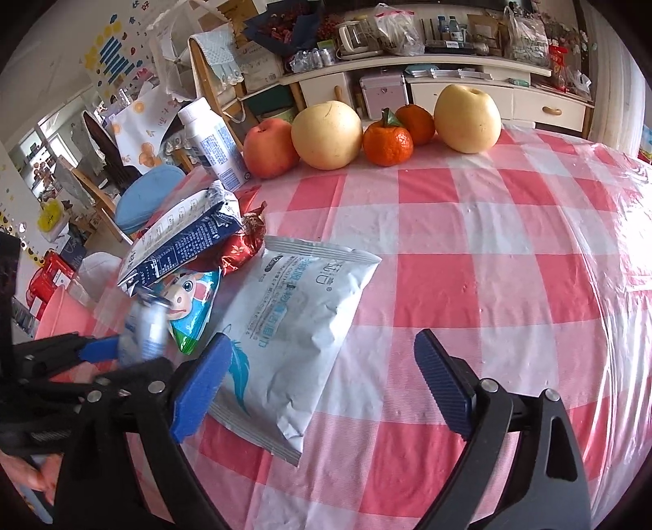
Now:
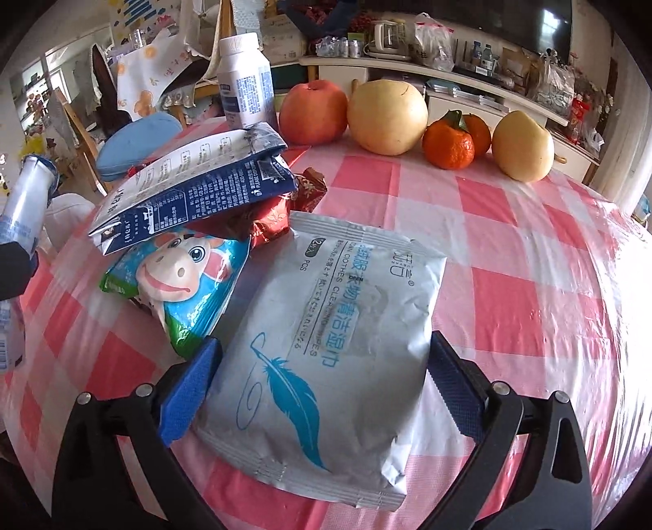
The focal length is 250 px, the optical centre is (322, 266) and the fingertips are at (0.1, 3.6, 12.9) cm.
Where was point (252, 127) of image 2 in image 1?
[209, 187]
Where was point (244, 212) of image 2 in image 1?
[215, 250]
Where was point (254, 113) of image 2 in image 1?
[223, 163]
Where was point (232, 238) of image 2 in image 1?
[211, 270]
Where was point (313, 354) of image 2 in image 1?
[255, 338]
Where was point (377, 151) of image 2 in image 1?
[325, 168]
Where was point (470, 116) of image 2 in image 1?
[405, 108]
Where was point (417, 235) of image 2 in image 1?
[350, 238]
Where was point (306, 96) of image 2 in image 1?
[256, 139]
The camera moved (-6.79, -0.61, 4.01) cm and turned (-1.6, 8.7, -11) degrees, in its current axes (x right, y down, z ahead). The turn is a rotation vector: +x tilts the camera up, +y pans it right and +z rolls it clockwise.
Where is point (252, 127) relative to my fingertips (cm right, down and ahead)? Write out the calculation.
In image 1: (209, 187)
Lens distortion: too large to triangulate
Depth ≈ 14.1 cm
Right of the camera ≈ -4.5 cm
Down from the camera ≈ -9.0 cm
From the fingertips = (right, down, depth) − fingertips = (-4.5, -9.0, 14.1) − (0.1, 3.6, 12.9) = (-4.6, -12.6, 1.2) cm
Between the fingers? no
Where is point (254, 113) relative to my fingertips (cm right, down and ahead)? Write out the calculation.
In image 1: (223, 163)
Lens distortion: large, but it has little effect on this depth
With the camera's turn undone = (223, 163) rotated by (1.6, -8.7, 11) degrees = (199, 125)
Shift in x = 199 − 254 = -55 px
Pixels from centre = 199 − 322 = -123 px
Depth = (focal length × move right − pixels from centre × move ahead) / shift = (250 × (-6.79) − (-123) × 4.01) / (-55) = (-1697.5 − (-493.23)) / (-55) = -1204.27 / (-55) = 21.9 cm
Right of the camera ≈ -7.1 cm
Down from the camera ≈ -16.0 cm
From the fingertips = (right, down, depth) − fingertips = (-7.1, -16.0, 21.9) − (0.1, 3.6, 12.9) = (-7.2, -19.6, 9.0) cm
Between the fingers? no
